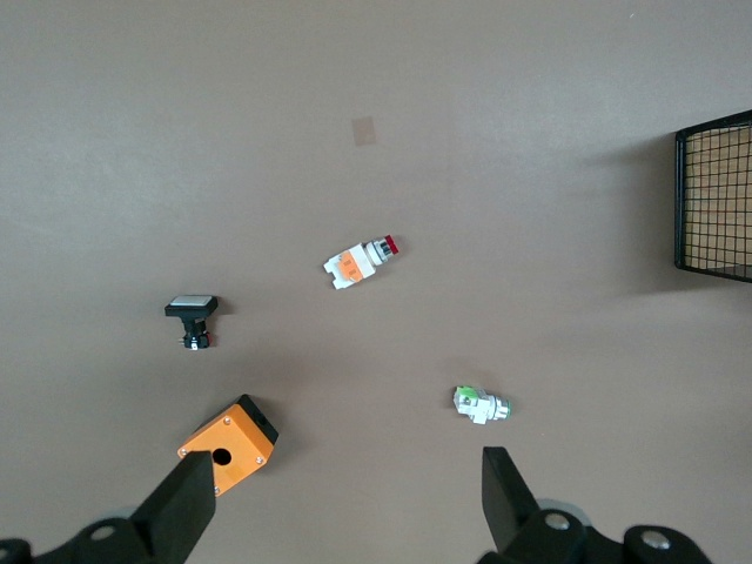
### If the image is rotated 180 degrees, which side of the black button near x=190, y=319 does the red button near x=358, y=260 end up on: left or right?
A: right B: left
B

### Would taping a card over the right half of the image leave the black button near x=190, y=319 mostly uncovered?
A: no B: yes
B

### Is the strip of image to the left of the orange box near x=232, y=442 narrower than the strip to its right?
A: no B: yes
B

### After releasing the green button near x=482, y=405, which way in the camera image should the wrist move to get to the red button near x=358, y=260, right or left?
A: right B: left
B

